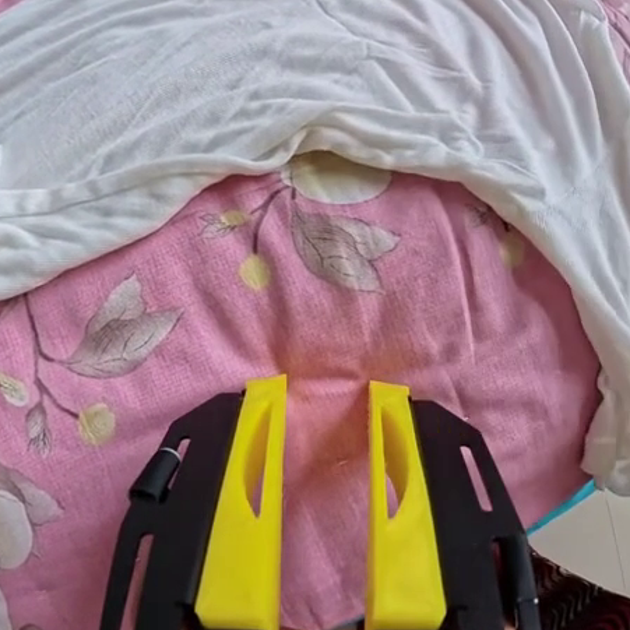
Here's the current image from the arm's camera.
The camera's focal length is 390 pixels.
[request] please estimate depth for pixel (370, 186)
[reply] Roughly 18.5 cm
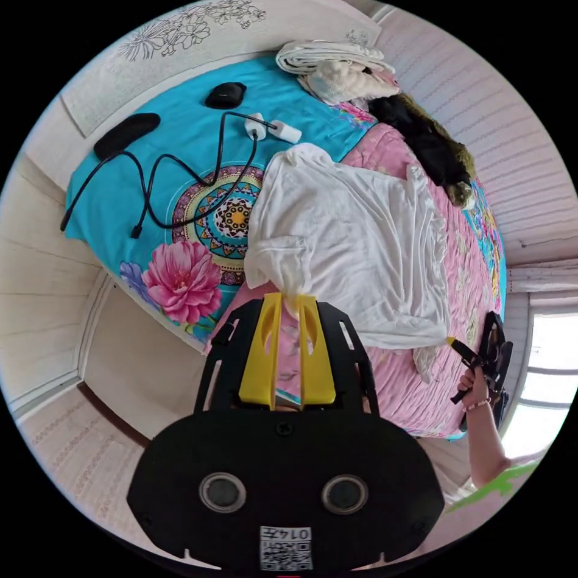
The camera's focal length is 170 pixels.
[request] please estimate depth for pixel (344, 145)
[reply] Roughly 27.9 cm
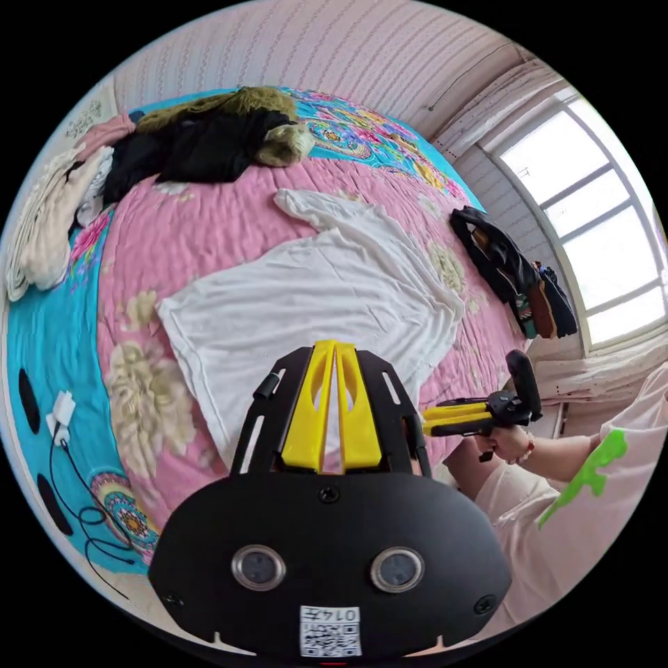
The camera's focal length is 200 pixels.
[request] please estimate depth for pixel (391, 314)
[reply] Roughly 36.6 cm
